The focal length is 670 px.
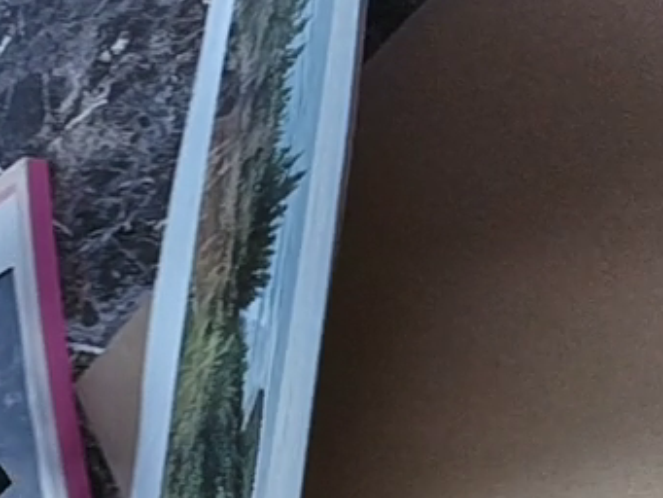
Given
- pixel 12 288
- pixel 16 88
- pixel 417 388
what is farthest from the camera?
pixel 16 88

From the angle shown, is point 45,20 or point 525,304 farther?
point 45,20

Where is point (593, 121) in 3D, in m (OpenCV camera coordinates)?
(0.103, -0.050, 0.245)

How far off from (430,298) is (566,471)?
8.9 cm

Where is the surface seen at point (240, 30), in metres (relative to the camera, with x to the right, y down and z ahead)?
(-0.044, -0.108, 0.316)

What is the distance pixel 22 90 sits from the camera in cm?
45.4

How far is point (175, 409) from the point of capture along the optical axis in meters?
0.313

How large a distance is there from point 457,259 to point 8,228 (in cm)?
31.6

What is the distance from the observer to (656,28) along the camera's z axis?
0.771 feet

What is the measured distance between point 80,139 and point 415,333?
0.853ft

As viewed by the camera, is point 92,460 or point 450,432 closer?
point 450,432

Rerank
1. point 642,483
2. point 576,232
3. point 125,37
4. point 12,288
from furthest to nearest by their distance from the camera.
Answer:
point 12,288 → point 125,37 → point 576,232 → point 642,483

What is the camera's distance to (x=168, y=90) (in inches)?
14.48

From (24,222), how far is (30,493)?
18.4 cm

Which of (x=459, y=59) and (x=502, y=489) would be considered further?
(x=459, y=59)

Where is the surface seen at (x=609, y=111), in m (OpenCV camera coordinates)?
(0.109, -0.053, 0.242)

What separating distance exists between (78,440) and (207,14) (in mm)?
265

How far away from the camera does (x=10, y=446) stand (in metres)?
0.415

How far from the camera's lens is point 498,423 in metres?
0.250

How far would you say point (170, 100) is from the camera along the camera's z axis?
36.7 cm

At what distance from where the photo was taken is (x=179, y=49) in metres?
0.368

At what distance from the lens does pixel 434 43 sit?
28.3 cm

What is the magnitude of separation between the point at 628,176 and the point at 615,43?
5.5cm
